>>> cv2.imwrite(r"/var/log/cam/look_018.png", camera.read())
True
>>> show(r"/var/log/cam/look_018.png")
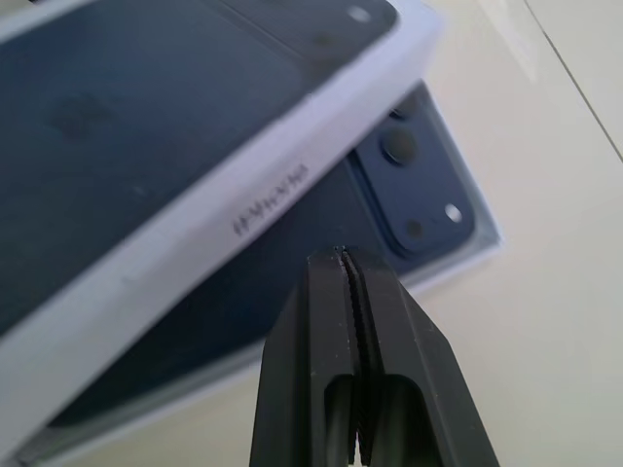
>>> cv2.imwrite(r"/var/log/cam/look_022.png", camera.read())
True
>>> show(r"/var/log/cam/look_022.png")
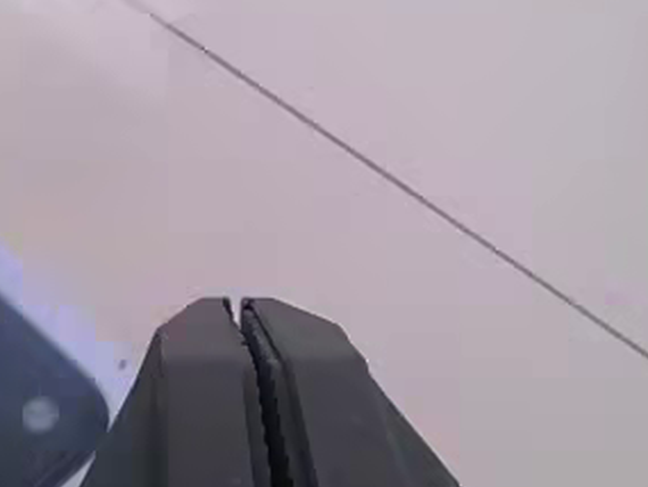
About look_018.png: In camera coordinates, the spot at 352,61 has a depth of 0.103 meters.
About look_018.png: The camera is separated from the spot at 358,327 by 0.066 meters.
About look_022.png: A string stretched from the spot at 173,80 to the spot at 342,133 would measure 0.055 meters.
